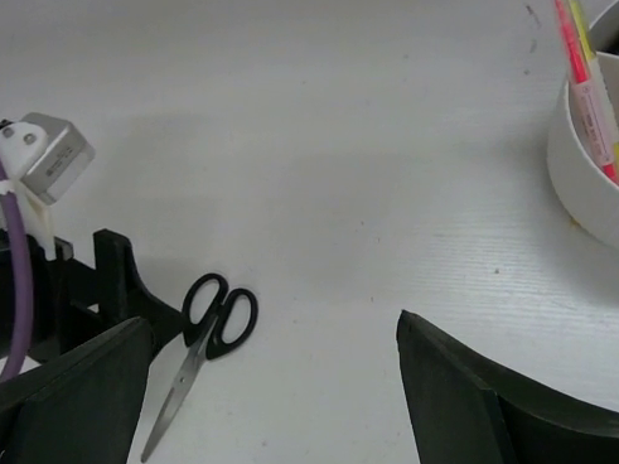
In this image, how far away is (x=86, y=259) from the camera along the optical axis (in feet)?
1.447

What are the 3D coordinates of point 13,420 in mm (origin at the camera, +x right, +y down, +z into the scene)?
(-46, 29, 74)

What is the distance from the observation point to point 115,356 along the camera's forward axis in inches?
4.53

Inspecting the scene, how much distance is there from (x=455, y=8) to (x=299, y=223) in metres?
0.215

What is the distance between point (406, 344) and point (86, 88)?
1.576ft

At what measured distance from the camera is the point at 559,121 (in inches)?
11.33

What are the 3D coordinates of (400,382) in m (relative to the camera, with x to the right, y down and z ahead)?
(0.062, 0.103, 0.338)

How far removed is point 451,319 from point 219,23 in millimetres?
345

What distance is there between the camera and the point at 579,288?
325 mm

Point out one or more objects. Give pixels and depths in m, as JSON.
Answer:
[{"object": "pale yellow stick", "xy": [581, 24], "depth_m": 0.259}, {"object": "scissors", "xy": [201, 346], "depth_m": 0.382}]

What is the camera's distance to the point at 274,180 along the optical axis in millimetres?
412

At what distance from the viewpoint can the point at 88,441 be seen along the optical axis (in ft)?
0.324

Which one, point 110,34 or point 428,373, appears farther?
point 110,34

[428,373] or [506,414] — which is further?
[428,373]

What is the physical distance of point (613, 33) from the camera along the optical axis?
290 mm

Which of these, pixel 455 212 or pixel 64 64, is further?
pixel 64 64

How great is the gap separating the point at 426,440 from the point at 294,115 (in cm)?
34.5

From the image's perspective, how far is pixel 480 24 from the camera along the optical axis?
0.403 meters
